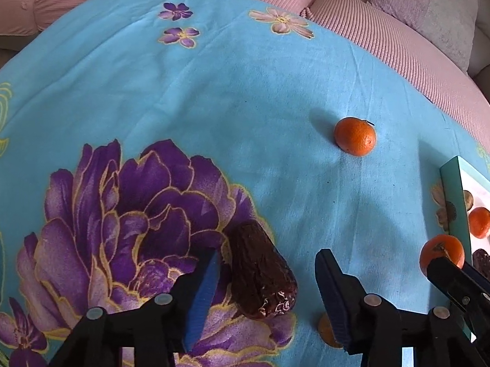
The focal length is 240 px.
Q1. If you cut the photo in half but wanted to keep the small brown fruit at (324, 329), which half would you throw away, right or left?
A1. Left

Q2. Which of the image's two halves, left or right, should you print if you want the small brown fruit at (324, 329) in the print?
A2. Right

